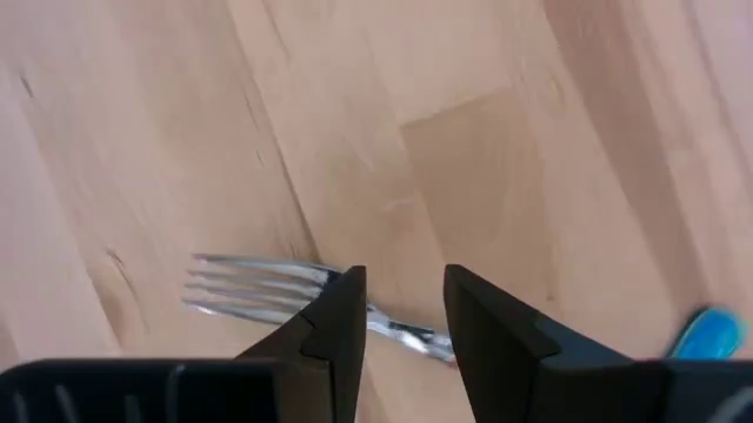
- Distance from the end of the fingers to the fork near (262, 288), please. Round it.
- 3 inches
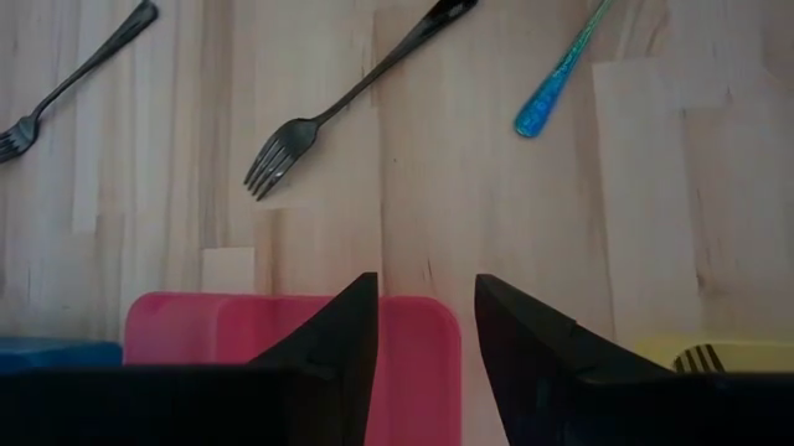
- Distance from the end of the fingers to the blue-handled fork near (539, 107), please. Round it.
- 8 inches
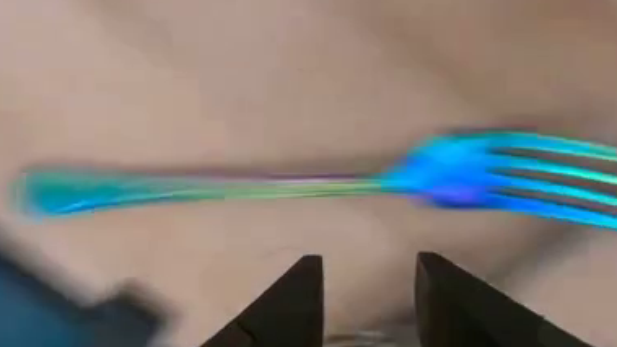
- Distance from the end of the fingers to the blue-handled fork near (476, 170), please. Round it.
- 2 inches
